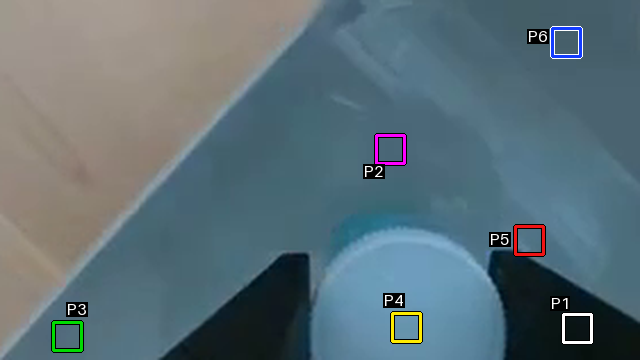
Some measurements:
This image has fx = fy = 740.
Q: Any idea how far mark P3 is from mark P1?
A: about 12.4 cm
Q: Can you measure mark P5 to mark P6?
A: about 5.2 cm
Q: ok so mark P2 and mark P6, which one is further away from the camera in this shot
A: mark P2
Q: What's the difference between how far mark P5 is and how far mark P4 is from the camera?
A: about 7.9 cm
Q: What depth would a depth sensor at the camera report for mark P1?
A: about 7.8 cm
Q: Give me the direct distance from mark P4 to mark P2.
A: about 7.8 cm
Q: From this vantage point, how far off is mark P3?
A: about 16.7 cm
